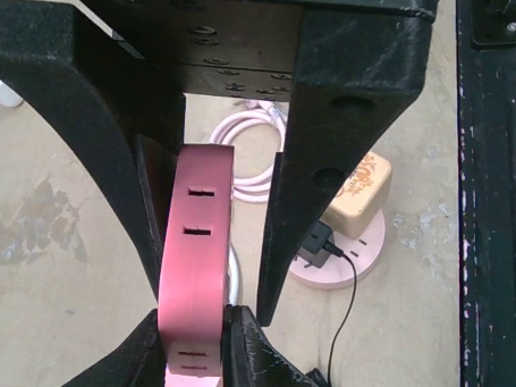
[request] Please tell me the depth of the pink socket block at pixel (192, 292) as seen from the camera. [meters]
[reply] about 0.12 m
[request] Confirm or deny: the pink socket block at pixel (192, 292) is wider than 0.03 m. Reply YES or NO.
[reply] NO
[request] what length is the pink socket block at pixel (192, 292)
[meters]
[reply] about 0.07 m
